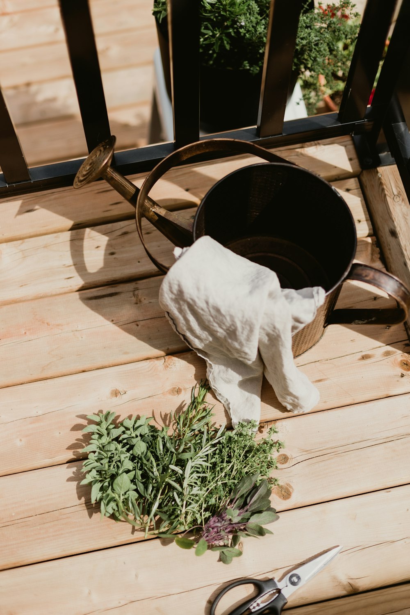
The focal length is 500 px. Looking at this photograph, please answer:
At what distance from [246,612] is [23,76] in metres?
1.84

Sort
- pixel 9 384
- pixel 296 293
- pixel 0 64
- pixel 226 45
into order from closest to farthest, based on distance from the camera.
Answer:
1. pixel 296 293
2. pixel 9 384
3. pixel 226 45
4. pixel 0 64

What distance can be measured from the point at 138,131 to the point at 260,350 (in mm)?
1306

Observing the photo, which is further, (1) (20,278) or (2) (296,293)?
(1) (20,278)

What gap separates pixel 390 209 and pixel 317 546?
0.73 m

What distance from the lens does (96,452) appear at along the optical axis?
2.92 ft

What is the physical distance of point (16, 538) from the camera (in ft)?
2.94

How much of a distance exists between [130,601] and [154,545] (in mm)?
95

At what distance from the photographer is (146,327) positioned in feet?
3.42

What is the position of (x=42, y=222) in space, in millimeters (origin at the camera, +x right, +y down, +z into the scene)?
(-371, -195, 1140)

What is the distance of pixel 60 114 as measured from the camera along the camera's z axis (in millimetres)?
1883

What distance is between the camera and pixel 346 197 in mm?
1158

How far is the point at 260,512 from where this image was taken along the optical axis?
861mm

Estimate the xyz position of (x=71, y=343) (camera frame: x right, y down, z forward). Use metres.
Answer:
(-0.27, 0.07, 1.03)

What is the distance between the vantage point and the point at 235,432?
0.91 metres

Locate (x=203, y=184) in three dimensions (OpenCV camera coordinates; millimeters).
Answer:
(-2, -290, 1177)

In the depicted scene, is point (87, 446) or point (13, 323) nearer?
point (87, 446)

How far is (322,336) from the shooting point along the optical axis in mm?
1021

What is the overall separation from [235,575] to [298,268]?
1.97ft

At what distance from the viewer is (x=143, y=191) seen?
0.86m

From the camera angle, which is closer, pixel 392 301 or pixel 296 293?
pixel 296 293

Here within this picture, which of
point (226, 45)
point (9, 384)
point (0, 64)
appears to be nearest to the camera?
point (9, 384)

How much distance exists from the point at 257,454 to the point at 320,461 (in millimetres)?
142
